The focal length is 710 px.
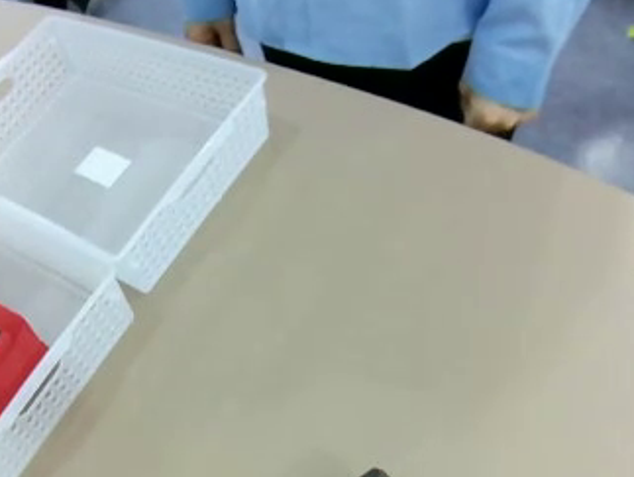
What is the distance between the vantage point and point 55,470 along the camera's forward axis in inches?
19.96

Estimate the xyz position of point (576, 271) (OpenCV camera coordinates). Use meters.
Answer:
(0.205, 0.021, 0.541)

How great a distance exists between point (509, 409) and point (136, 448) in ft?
0.913

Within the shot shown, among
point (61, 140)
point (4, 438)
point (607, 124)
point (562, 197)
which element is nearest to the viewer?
point (4, 438)

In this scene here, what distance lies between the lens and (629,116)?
180.7 cm

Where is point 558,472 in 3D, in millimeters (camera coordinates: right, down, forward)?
(171, 155, 458)

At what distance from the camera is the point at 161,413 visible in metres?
0.522

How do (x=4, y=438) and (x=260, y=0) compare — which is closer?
(x=4, y=438)

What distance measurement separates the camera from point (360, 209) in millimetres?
601

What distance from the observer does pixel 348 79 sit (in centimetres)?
82.4

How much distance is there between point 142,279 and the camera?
22.20 inches

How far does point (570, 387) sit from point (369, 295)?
0.554 feet

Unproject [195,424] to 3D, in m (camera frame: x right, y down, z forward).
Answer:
(-0.090, 0.139, 0.514)

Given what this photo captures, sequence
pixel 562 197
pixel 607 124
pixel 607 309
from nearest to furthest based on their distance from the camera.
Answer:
pixel 607 309
pixel 562 197
pixel 607 124

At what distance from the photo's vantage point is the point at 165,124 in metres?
0.688

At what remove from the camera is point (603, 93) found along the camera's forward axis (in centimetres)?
186.1

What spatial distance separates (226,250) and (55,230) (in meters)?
0.143

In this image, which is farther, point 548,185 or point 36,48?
point 36,48

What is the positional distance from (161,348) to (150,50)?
0.971ft

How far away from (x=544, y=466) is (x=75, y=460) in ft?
1.149

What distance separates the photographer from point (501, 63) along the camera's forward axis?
670 millimetres

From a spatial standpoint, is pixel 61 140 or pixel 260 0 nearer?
pixel 61 140

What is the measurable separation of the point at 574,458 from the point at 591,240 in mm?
181
